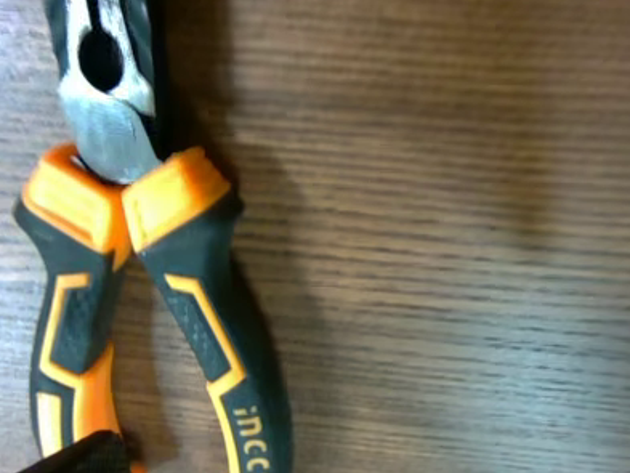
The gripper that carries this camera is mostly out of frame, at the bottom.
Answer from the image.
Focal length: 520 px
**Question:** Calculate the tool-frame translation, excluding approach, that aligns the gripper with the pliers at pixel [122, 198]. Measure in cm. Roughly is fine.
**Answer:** 5 centimetres to the left / 4 centimetres up

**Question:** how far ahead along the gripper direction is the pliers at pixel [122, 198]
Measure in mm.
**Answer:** 24 millimetres

